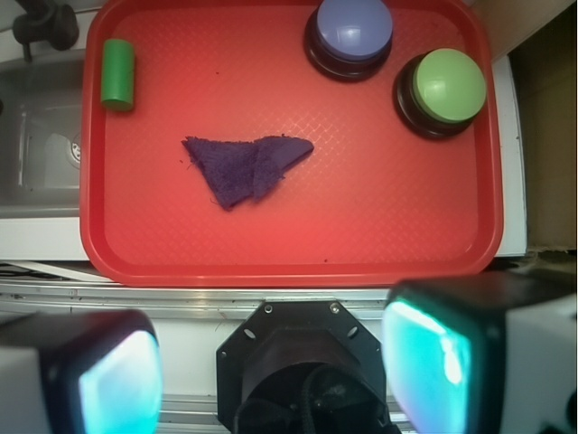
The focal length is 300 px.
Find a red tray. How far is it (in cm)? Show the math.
Position in the image: (290, 244)
Opposite edges: (82, 143), (498, 143)
Size in pixels = 498 - 82 = 416 px
Physical size ≈ 44.1 cm
Distance from the camera = focal length × physical size / size in pixels = 300 × 44.1 / 416 = 31.8 cm
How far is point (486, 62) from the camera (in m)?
0.306
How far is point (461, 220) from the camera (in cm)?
31.3
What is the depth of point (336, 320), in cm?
28.5
